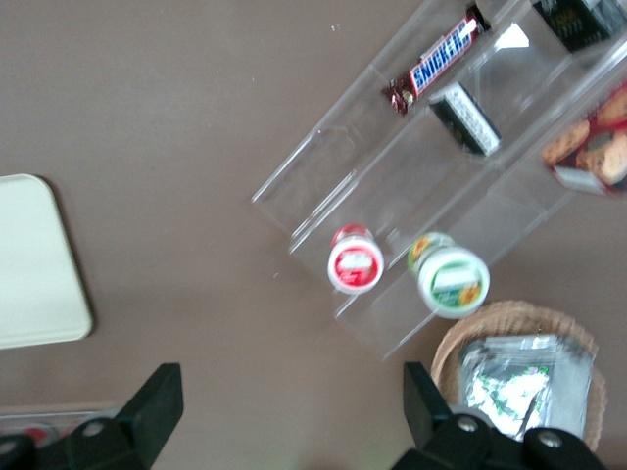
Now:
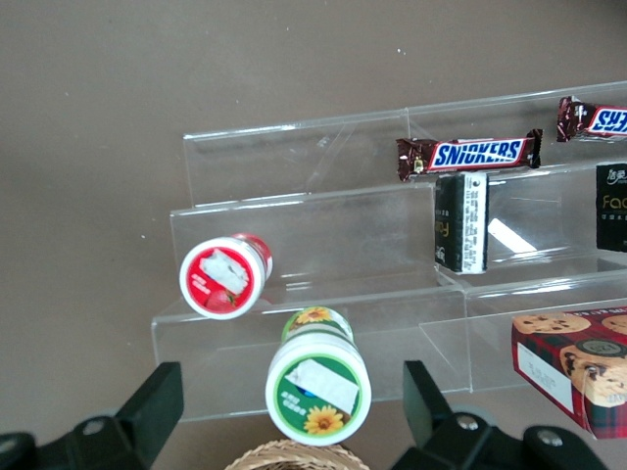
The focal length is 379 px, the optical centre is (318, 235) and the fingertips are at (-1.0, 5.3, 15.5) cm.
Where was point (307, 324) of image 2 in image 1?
[421, 254]
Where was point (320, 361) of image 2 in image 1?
[444, 268]
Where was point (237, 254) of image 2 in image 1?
[354, 246]
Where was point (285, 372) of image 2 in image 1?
[432, 286]
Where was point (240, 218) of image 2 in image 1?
[329, 222]
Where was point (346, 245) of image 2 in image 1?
[404, 186]
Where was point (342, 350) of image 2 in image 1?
[451, 254]
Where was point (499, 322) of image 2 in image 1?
[534, 161]
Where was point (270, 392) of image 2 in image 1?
[431, 300]
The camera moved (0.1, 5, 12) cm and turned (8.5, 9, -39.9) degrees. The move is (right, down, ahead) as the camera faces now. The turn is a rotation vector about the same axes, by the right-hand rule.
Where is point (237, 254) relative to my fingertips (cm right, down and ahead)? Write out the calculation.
In image 1: (354, 246)
Lens distortion: small
With the camera's turn undone = (354, 246) rotated by (-8.5, -9, 39.9) degrees = (264, 299)
Shift in y = 299 - 254 = 45 px
Pixels from centre = 299 - 235 = 64 px
Depth = (focal length · move down - pixels from centre · move ahead) / shift = (379 · 5 - 64 · 12) / 45 = (1895 - 768) / 45 = 1127 / 45 = 25.0 cm
Right of the camera = (x - centre x) · depth / focal length = (237 - 318) · 25.0 / 379 = -5.3 cm
Down from the camera = (y - centre y) · depth / focal length = (254 - 235) · 25.0 / 379 = 1.3 cm
Offset = (right, down, depth) - fingertips = (-5.3, 1.3, 25.0) - (-1.0, 5.3, 15.5) = (-4.3, -4.0, 9.5) cm
Between the fingers? no
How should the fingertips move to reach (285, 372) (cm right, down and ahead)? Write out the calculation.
In image 1: (432, 286)
Lens distortion: small
With the camera's turn undone = (432, 286) rotated by (-8.5, -9, 39.9) degrees = (299, 382)
Shift in x = 299 - 285 = 14 px
Pixels from centre = 299 - 318 = -19 px
Depth = (focal length · move right - pixels from centre · move ahead) / shift = (379 · 0.1 - (-19) · 12) / 14 = (37.9 - (-228)) / 14 = 265.9 / 14 = 19.0 cm
Right of the camera = (x - centre x) · depth / focal length = (285 - 318) · 19.0 / 379 = -1.7 cm
Down from the camera = (y - centre y) · depth / focal length = (372 - 235) · 19.0 / 379 = 6.9 cm
Offset = (right, down, depth) - fingertips = (-1.7, 6.9, 19.0) - (-1.0, 5.3, 15.5) = (-0.7, 1.6, 3.5) cm
Between the fingers? no
